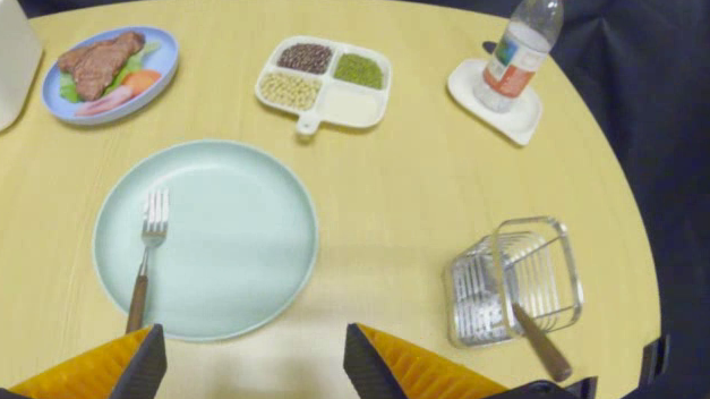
The photo places the plate near (233, 236) at a depth of 319 mm.
Between the fork near (145, 257) and point (154, 37), the one that lies farther from the camera is point (154, 37).
The camera is separated from point (547, 137) by 474 mm.
When point (352, 1) and point (100, 215) are compared by camera distance, the farther is point (352, 1).
The plate near (233, 236) lies at a distance from the fork near (145, 257) of about 84 mm.
The camera is separated from point (268, 200) by 343 mm.
By my estimate, point (20, 41) is 298 mm from the camera.
